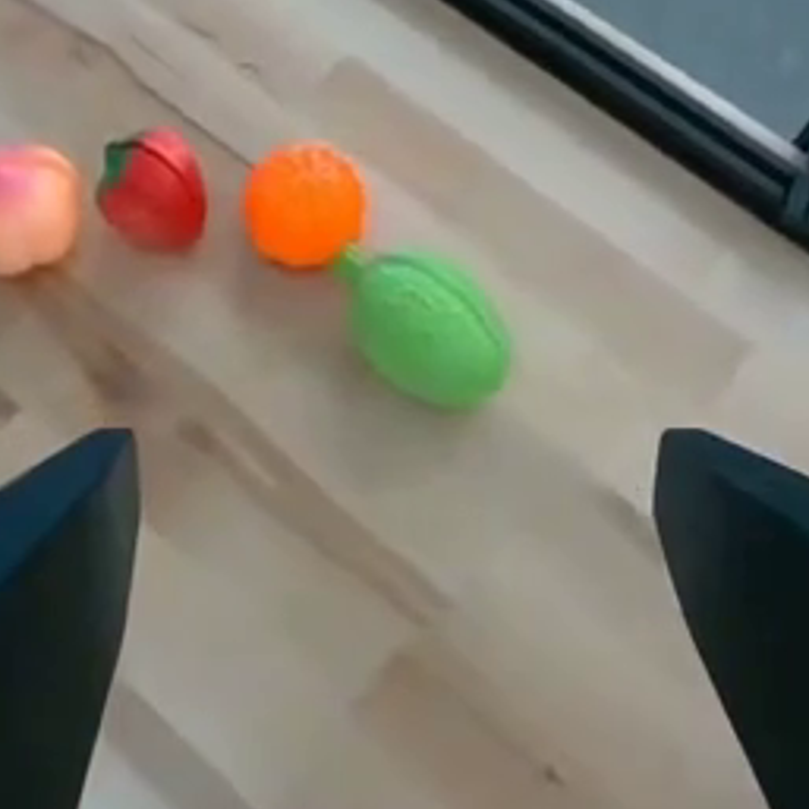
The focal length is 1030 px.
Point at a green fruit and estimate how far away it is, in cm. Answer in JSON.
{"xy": [429, 319], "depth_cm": 38.6}
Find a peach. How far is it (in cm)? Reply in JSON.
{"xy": [14, 206], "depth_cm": 40.4}
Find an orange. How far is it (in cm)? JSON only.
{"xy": [303, 193], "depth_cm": 41.4}
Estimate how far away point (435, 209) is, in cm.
45.2
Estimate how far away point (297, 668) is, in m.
0.38
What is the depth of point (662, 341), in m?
0.43
